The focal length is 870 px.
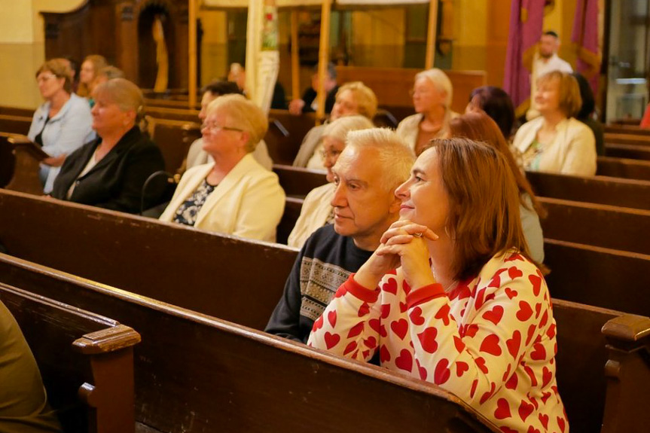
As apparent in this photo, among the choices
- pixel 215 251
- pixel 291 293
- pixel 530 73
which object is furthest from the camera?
pixel 530 73

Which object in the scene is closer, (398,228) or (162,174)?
(398,228)

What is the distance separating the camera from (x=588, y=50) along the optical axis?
8.45 m

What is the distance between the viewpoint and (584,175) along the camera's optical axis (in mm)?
4527

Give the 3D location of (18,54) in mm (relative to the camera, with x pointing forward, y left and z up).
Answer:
(8961, 3158, 1668)

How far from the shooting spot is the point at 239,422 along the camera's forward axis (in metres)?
1.97

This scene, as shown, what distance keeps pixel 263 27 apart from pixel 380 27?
480 cm

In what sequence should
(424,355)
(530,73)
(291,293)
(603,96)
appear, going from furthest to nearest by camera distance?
1. (603,96)
2. (530,73)
3. (291,293)
4. (424,355)

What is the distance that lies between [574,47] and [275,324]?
7.07m

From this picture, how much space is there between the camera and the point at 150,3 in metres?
9.77

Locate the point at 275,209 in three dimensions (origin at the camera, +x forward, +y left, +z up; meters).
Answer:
(3.57, 0.20, 0.03)

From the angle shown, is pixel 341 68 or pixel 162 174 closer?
pixel 162 174

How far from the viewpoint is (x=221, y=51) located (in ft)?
37.6

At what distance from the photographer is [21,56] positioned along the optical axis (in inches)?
353

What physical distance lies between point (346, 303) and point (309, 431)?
0.28 m

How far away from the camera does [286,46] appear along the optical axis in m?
11.1

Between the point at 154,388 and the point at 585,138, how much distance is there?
10.8ft

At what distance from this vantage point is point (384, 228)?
222 cm

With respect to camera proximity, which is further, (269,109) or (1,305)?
(269,109)

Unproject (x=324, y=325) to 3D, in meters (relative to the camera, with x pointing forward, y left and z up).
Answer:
(1.91, 0.00, -0.24)

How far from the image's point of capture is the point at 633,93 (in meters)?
10.2

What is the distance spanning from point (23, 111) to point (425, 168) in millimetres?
6648

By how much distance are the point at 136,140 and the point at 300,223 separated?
1374 millimetres
